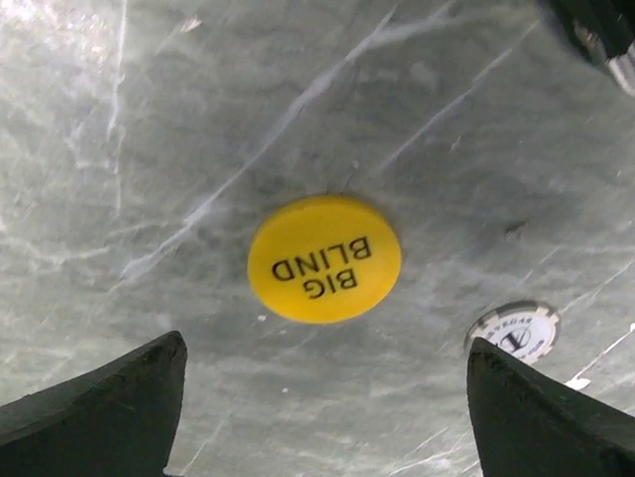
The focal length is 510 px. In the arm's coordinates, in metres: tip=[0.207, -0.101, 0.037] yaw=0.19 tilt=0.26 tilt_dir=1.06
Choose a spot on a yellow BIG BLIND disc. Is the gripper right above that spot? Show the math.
Yellow BIG BLIND disc: at (325, 257)
Going straight down, the gripper lands at: (315, 286)
Offset right in the picture ≈ 0.003 m
Offset up in the picture ≈ 0.013 m
Picture right, in the arm's axes = (cos(yaw), sin(yaw)) = (cos(0.19), sin(0.19)) = (0.982, 0.189)
Picture up, in the arm's axes = (-sin(yaw), cos(yaw)) = (-0.189, 0.982)
Move = offset right × picture right + offset up × picture up = 0.003 × (0.982, 0.189) + 0.013 × (-0.189, 0.982) = (0.000, 0.013) m
Target = tip + move = (0.207, -0.101) + (0.000, 0.013) = (0.207, -0.088) m
Length of the move = √(0.000² + 0.013²) = 0.013 m
Lined up (within 0.02 m)? 0.013 < 0.02, so yes
